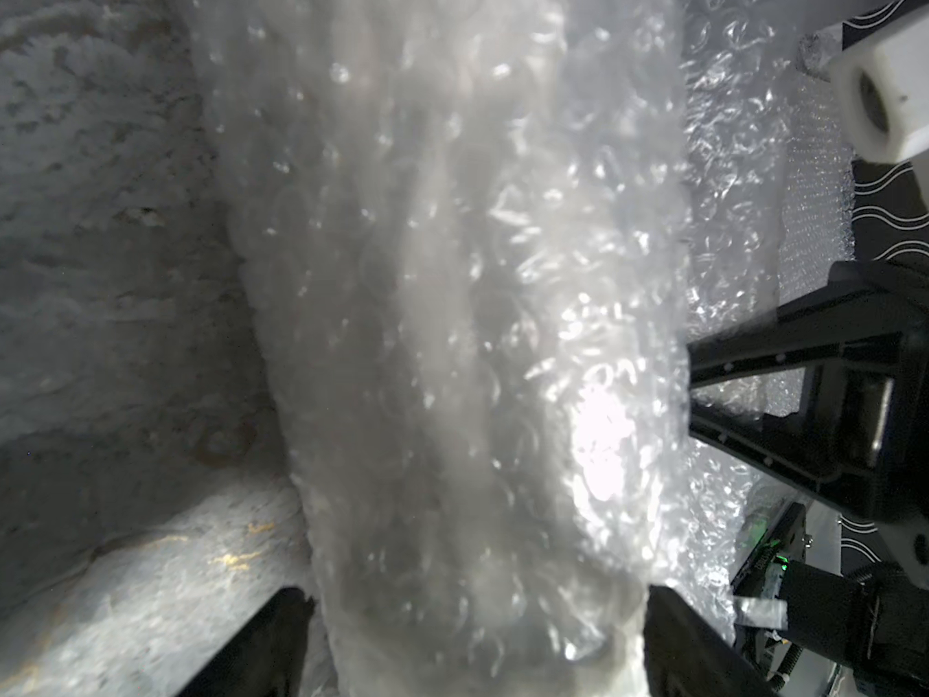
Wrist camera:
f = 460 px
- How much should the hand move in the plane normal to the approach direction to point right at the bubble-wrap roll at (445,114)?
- Move 5 millimeters to the left and 88 millimeters up.
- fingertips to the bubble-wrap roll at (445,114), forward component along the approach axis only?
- Still 7 millimeters.
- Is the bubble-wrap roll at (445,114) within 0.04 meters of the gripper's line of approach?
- no
